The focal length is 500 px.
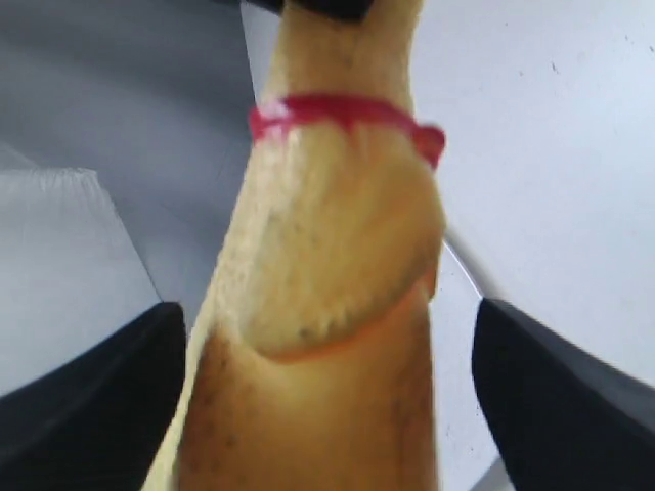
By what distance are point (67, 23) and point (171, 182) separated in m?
0.300

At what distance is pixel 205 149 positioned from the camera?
845 millimetres

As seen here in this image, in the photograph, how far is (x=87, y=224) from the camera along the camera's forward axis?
0.717 meters

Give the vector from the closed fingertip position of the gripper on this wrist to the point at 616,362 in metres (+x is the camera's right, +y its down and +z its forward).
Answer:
(0.153, 0.043, 0.151)

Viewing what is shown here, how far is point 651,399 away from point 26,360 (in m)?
0.722

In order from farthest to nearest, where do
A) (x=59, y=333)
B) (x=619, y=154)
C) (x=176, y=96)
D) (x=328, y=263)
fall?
(x=176, y=96) → (x=59, y=333) → (x=619, y=154) → (x=328, y=263)

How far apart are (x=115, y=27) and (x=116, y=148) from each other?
0.724 ft

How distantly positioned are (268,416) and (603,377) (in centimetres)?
5.6

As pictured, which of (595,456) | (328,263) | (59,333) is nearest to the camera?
(595,456)

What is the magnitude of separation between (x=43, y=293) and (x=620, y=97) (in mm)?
684

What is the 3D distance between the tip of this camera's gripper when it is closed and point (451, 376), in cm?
28.6

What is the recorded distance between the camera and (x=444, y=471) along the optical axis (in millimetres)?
381

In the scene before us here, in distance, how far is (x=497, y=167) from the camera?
33.8 centimetres

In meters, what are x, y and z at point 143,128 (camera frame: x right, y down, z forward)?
(-0.289, -0.150, 0.805)

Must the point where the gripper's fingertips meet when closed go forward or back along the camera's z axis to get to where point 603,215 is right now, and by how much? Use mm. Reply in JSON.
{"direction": "forward", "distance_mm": 157}

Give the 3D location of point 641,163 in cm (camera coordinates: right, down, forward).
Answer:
(16.1, -3.0, 25.9)

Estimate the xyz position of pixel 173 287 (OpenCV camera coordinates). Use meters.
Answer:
(-0.228, 0.098, 0.758)

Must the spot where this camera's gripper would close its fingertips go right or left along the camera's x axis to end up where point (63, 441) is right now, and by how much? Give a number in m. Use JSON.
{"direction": "left", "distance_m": 0.034}

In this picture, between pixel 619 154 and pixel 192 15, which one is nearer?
pixel 619 154

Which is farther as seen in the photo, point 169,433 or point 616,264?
point 616,264

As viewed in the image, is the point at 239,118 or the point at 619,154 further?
the point at 239,118

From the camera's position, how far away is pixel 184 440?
0.317 ft

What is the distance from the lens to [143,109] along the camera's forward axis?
2.673 ft

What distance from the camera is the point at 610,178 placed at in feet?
0.895

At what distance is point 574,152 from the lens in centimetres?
29.1

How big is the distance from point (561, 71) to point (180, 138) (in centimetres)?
65.4

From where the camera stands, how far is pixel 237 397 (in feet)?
0.300
